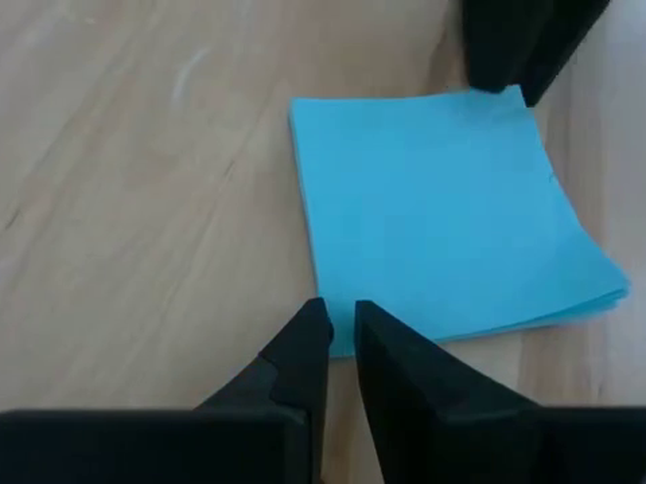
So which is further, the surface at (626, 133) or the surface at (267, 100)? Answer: the surface at (626, 133)
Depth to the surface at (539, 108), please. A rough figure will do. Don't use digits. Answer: six inches
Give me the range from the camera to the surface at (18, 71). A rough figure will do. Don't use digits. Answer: four inches
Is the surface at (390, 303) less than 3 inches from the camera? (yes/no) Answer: no
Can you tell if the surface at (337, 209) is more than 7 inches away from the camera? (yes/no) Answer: no
